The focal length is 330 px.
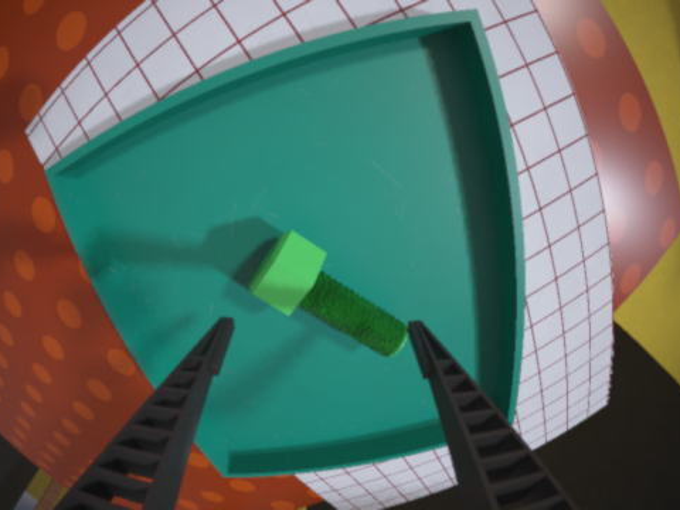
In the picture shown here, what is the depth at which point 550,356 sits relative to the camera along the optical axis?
0.197 meters

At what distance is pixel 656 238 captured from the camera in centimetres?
16.8

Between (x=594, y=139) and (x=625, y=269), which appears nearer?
(x=594, y=139)

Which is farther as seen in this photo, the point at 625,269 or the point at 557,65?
the point at 625,269

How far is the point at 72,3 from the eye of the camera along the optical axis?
4.06 inches

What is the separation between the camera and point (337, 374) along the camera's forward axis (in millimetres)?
188

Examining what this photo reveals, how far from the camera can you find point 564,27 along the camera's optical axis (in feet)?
0.399

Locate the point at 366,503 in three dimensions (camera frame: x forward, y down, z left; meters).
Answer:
(0.258, 0.237, -0.032)

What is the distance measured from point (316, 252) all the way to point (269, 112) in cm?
6.5

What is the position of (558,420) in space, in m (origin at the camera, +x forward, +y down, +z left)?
(0.227, 0.143, -0.197)

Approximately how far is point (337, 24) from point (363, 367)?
179 millimetres

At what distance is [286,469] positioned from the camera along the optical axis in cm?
20.1

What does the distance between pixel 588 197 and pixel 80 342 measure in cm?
34.6

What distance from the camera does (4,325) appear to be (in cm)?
17.8

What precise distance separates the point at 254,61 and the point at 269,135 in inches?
1.40

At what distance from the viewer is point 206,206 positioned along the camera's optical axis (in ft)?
0.488

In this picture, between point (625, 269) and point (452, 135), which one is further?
point (625, 269)

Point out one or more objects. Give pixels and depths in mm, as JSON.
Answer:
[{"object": "tray", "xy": [353, 183], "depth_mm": 148}, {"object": "bolt", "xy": [325, 296], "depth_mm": 141}]
